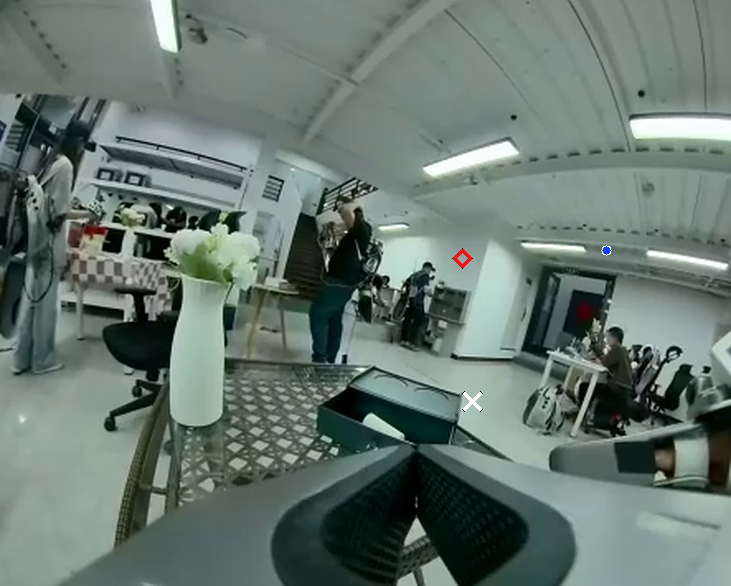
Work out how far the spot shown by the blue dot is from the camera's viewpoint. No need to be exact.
Depth: 3.2 m.

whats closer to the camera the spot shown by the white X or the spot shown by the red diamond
Pretty sure it's the spot shown by the white X.

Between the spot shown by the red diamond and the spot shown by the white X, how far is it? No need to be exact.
approx 3.0 m

